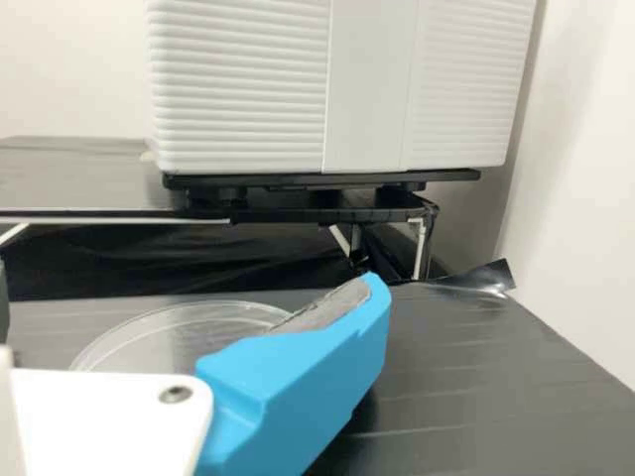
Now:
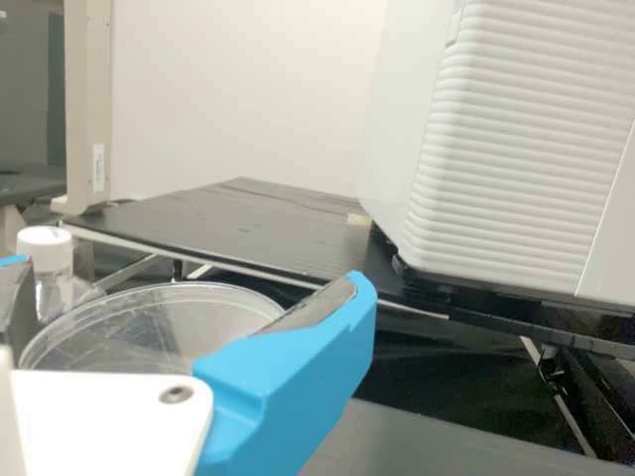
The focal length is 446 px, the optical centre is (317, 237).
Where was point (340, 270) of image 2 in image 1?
[115, 200]
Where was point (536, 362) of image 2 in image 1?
[347, 255]
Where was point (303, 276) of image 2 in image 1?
[70, 212]
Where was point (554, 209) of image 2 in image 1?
[284, 91]
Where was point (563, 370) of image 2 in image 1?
[367, 255]
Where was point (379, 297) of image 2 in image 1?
[157, 216]
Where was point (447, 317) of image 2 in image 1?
[229, 221]
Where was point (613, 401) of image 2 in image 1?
[394, 264]
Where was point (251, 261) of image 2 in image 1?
out of view
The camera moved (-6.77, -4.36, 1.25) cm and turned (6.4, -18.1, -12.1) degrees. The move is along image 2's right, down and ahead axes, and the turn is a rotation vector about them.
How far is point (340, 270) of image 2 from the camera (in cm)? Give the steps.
Same point in image 1: (115, 200)
Lens distortion: small
Corrected for the turn = (115, 200) rotated by (-6.4, 18.1, 12.1) degrees = (274, 227)
Parallax in x = 274 - 340 = -66 px
Pixels from centre = 274 - 317 = -43 px
Depth = (focal length · move right - pixels from centre · move ahead) / parallax = (446 · (-6.77) - (-43) · 1.25) / (-66) = (-3019.42 - (-53.75)) / (-66) = -2965.67 / (-66) = 44.9 cm
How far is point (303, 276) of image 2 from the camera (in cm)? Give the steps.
Same point in image 1: (70, 212)
Lens distortion: small
Corrected for the turn = (70, 212) rotated by (-6.4, 18.1, 12.1) degrees = (235, 230)
Parallax in x = 235 - 303 = -68 px
Pixels from centre = 235 - 317 = -82 px
Depth = (focal length · move right - pixels from centre · move ahead) / parallax = (446 · (-6.77) - (-82) · 1.25) / (-68) = (-3019.42 - (-102.5)) / (-68) = -2916.92 / (-68) = 42.9 cm
